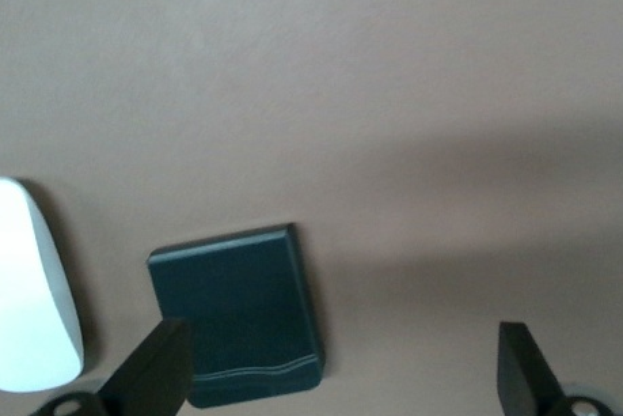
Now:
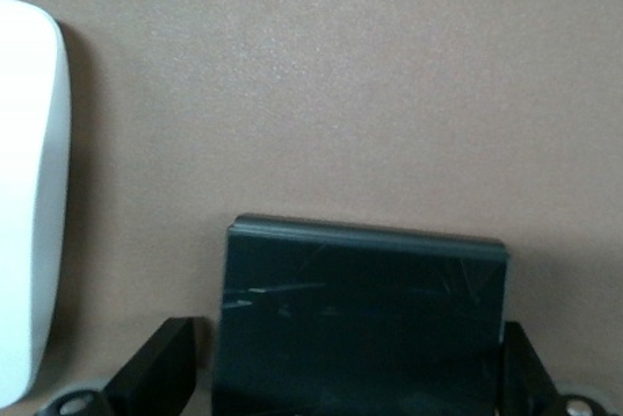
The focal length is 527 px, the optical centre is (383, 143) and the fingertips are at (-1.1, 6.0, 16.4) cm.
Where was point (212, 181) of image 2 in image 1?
[140, 232]
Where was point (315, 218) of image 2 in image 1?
[213, 234]
